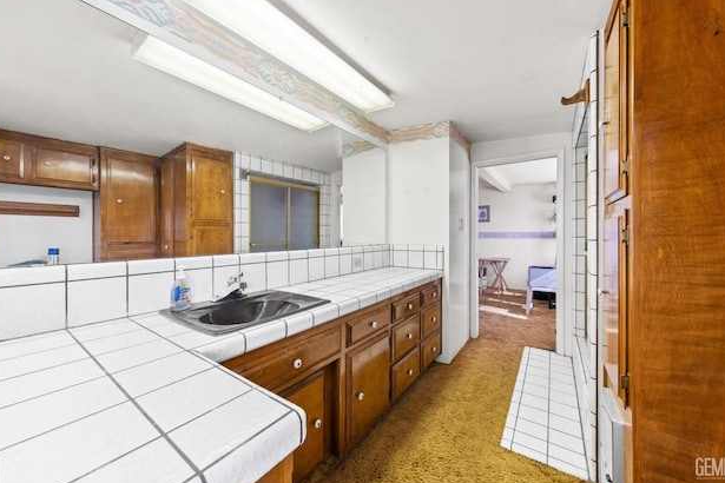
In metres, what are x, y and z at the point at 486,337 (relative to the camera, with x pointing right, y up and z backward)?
(1.37, -1.07, -3.14)

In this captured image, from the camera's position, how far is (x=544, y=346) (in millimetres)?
2856

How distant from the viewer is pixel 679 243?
2.24 ft

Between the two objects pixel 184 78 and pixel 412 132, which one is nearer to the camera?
pixel 184 78

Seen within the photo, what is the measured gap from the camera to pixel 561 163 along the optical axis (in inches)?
104

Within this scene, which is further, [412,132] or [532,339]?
[532,339]

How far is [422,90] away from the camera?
190 centimetres

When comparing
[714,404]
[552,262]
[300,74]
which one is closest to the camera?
[714,404]

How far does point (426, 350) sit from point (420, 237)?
3.11 feet

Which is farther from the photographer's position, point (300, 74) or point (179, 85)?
point (300, 74)

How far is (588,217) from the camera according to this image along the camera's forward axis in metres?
1.46

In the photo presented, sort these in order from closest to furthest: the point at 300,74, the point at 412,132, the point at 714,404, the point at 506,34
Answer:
1. the point at 714,404
2. the point at 506,34
3. the point at 300,74
4. the point at 412,132

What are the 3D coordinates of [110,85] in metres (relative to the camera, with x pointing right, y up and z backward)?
(-0.90, 0.55, -1.01)

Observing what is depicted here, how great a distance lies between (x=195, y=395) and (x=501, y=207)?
6296mm

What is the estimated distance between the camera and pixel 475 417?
5.75ft

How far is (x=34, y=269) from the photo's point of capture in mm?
887

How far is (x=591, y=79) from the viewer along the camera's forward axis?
1343mm

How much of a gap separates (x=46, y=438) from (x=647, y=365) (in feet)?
3.99

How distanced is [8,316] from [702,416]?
1858mm

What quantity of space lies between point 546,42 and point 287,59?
133 centimetres

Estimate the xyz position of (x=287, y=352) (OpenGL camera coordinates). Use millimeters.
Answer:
(-279, -413, -1055)

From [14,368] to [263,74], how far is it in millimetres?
1436

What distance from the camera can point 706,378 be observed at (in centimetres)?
67
